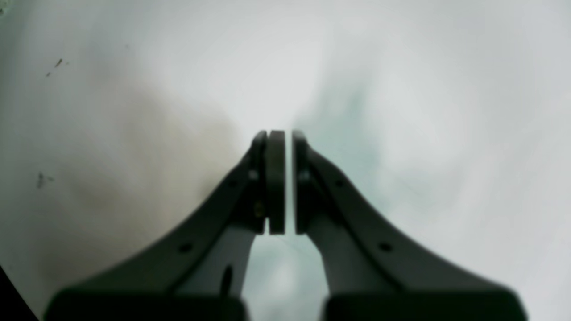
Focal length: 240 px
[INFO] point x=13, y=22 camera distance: 27.2cm
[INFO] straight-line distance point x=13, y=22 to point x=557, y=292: 57.5cm
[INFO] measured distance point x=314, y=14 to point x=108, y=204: 25.8cm
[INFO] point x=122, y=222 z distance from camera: 20.9cm
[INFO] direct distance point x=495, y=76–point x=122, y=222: 34.2cm
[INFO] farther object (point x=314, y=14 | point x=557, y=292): Point x=314, y=14
